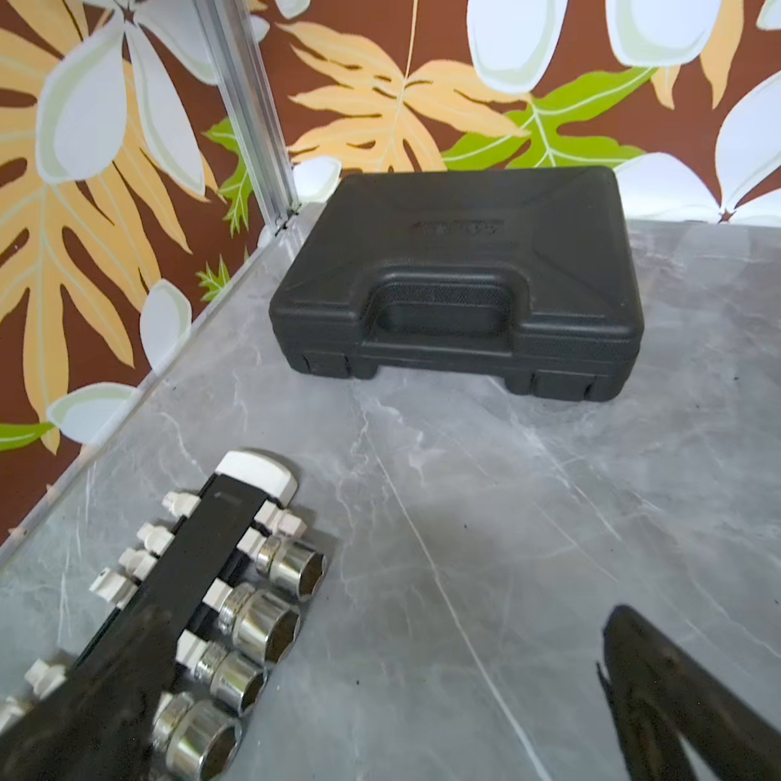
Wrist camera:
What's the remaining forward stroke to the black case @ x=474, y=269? 222 millimetres
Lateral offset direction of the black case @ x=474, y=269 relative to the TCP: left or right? right
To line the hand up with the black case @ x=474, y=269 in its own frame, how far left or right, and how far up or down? 57 millimetres to the right, then 23 millimetres up
